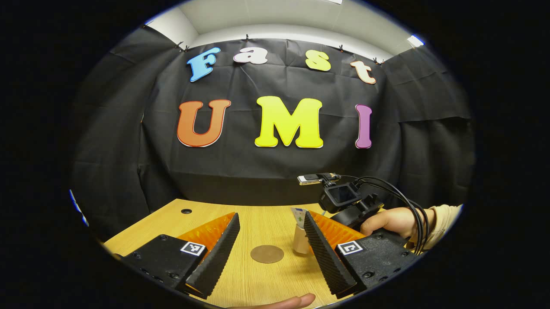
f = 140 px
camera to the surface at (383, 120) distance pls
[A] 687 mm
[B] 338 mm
A
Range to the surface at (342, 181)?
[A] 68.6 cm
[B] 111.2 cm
A
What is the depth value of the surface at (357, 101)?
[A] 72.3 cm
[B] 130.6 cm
A
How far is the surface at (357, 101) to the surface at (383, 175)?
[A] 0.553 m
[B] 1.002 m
A
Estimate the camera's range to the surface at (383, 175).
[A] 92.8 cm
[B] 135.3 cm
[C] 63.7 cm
C
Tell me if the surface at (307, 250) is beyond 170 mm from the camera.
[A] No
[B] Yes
B
